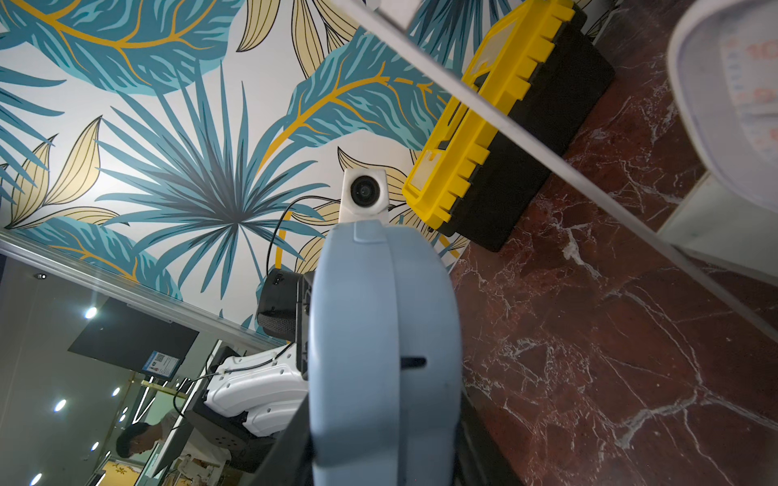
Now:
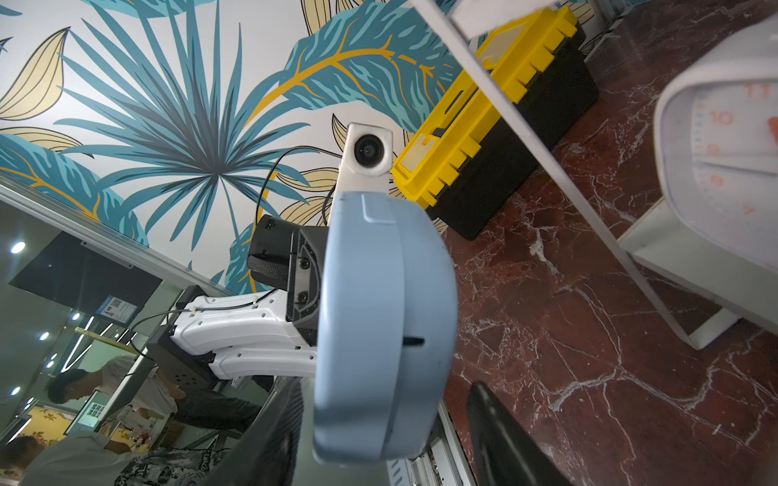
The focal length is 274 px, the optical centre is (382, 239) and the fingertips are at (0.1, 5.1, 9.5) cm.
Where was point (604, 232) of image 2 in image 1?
[637, 226]
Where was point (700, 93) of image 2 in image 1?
[727, 26]
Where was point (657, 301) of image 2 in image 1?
[730, 299]
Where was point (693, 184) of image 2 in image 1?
[746, 146]
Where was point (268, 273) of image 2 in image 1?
[277, 330]
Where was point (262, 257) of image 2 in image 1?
[271, 314]
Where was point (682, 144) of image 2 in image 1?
[717, 97]
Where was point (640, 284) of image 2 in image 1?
[701, 280]
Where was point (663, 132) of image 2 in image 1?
[685, 87]
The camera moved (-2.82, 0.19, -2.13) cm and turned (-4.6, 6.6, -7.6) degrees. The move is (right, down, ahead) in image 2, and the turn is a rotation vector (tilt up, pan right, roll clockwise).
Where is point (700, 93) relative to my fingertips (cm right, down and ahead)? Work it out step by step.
Same point in image 1: (727, 26)
Lens distortion: small
Without the rotation = (727, 26) rotated by (4.6, -6.6, 7.6) degrees = (694, 63)
Parallax in y = 63 - 93 = -30 px
Pixels from centre = 63 - 239 = -176 px
Depth = (focal length * move down - pixels from centre * move ahead) / parallax = (274 * 0.19 - (-176) * (-2.13)) / (-30) = (52.06 - 374.88) / (-30) = -322.82 / (-30) = 10.8 cm
Right of the camera: about 12.6 cm
Down from the camera: about -5.4 cm
From the fingertips = (right, down, depth) - fingertips = (12.6, -5.4, 10.8) - (0.1, 5.1, 9.5) = (12.5, -10.5, 1.3) cm
Between the fingers? no
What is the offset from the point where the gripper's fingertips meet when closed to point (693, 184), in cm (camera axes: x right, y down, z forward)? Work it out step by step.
Same point in image 1: (746, 146)
Lens distortion: small
Without the rotation = (746, 146) rotated by (4.6, -6.6, 7.6) degrees = (685, 177)
Parallax in x = 685 - 693 = -8 px, too small to triangulate
Estimated depth: about 13.7 cm
Right of the camera: about 15.6 cm
Down from the camera: about -2.6 cm
From the fingertips = (right, down, depth) - fingertips = (15.6, -2.6, 13.7) - (0.1, 5.1, 9.5) = (15.5, -7.7, 4.2) cm
Between the fingers? no
